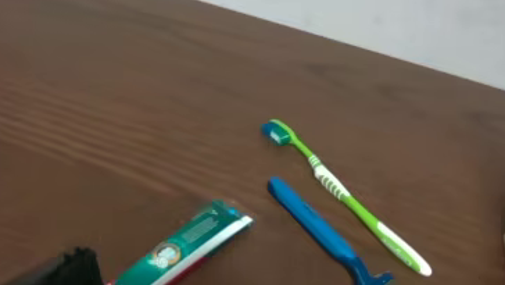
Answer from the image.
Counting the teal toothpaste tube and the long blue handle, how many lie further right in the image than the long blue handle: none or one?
None

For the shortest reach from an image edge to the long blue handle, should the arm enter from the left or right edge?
Right

